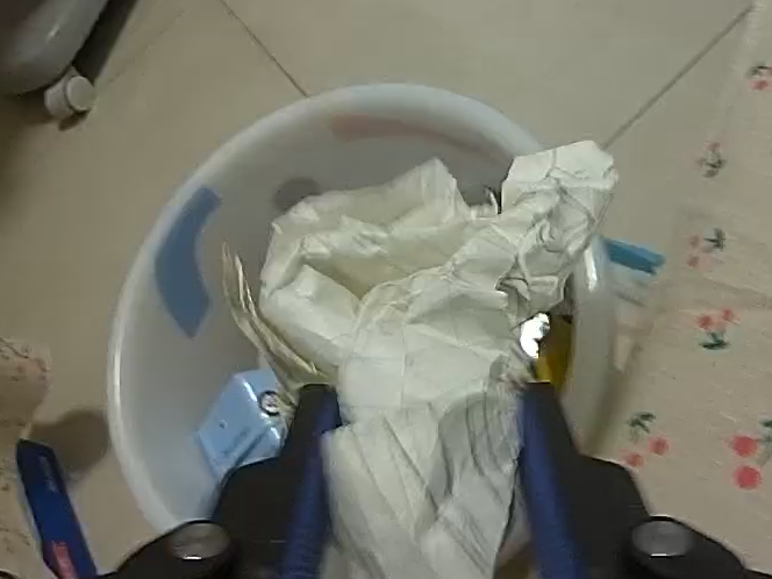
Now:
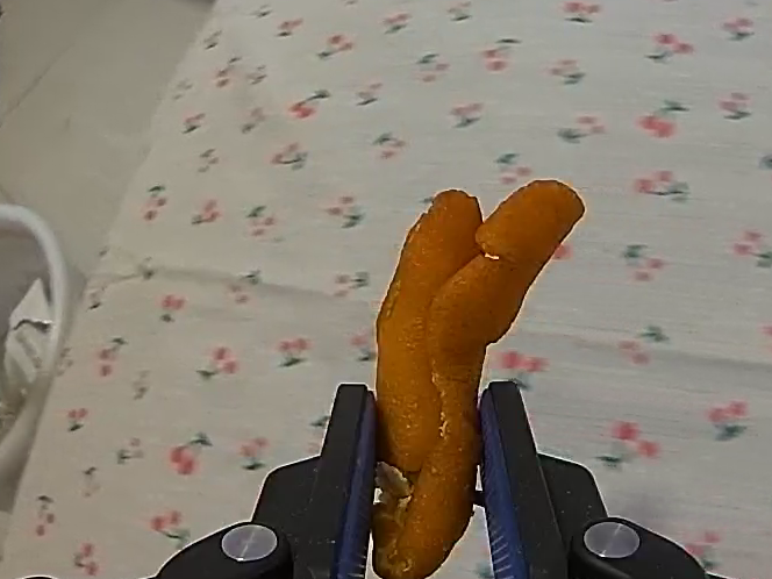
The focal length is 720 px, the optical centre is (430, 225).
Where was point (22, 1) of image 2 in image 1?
out of view
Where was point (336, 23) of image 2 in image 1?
out of view
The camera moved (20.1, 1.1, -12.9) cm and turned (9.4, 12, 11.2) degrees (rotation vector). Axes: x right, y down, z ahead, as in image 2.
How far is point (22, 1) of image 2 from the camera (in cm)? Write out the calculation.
Same point in image 1: out of view, so can't triangulate
Estimated depth: about 119.2 cm
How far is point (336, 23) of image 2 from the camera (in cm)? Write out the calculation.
Same point in image 1: out of view, so can't triangulate
Estimated depth: about 33.7 cm
